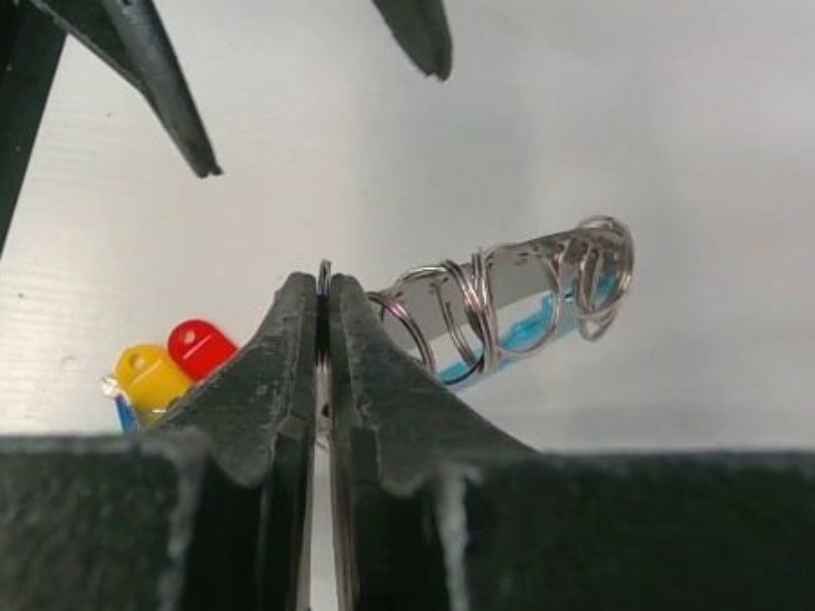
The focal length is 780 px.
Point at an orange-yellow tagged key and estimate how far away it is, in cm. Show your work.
Position in the image: (152, 380)
Opposite edges: (126, 395), (170, 358)
Apparent span = √((170 - 126)² + (395 - 358)²) = 57 px
Physical span ≈ 2.2 cm
Distance = focal length × physical span / apparent span = 780 × 2.2 / 57 = 30.1 cm
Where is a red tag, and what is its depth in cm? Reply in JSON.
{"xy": [199, 346], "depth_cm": 31.0}
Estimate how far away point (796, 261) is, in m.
0.345
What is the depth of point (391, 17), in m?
0.168
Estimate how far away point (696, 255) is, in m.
0.345
